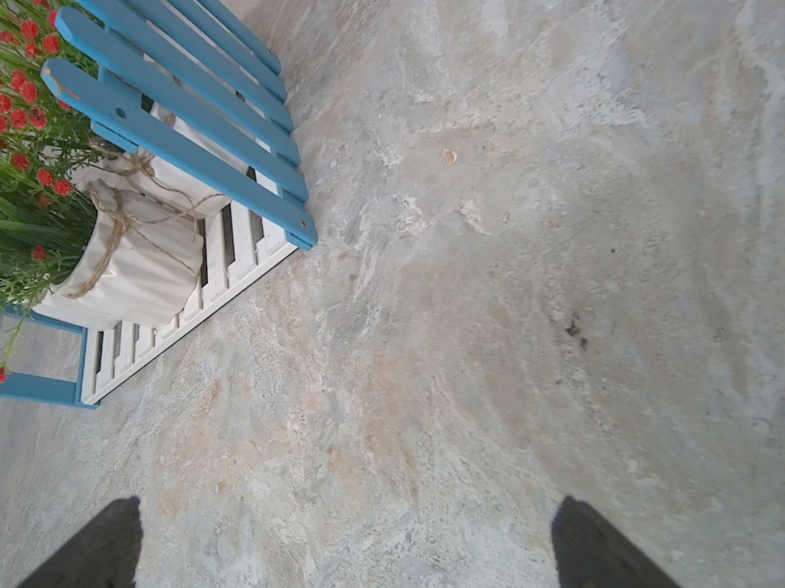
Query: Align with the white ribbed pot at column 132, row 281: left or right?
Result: Left.
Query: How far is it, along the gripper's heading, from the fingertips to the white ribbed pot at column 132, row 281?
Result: 22.0 centimeters.
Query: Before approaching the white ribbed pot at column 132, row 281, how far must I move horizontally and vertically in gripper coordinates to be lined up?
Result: Left by 15.7 centimeters and down by 6.7 centimeters.
